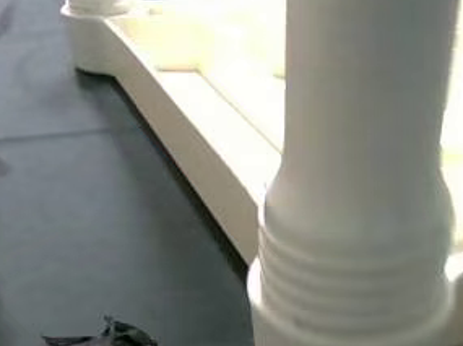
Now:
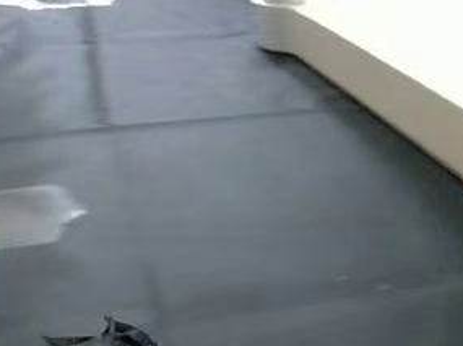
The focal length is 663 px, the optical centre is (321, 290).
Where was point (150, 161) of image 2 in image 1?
[4, 187]
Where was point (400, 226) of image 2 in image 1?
hidden
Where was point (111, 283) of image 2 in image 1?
out of view
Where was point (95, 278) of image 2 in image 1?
out of view
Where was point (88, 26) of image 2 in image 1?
out of view
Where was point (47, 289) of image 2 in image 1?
out of view
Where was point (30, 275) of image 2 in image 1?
out of view
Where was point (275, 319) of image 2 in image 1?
out of view
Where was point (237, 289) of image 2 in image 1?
out of view
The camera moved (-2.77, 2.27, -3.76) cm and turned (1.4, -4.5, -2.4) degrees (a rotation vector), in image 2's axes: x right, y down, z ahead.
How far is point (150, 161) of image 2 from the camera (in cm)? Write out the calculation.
Same point in image 1: (4, 187)
Lens distortion: small
Corrected for the turn = (4, 187) rotated by (-1.4, 4.5, 2.4) degrees = (71, 195)
Parallax in x = 71 − 150 = -79 px
Pixels from centre = 71 − 321 = -250 px
Depth = (focal length × move right − pixels from centre × move ahead) ÷ parallax = (663 × (-2.77) − (-250) × (-3.76)) ÷ (-79) = (-1836.51 − 940) ÷ (-79) = -2776.51 ÷ (-79) = 35.1 cm
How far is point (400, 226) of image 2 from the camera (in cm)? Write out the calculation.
Same point in image 1: hidden, so can't triangulate
Depth ≈ 29.6 cm
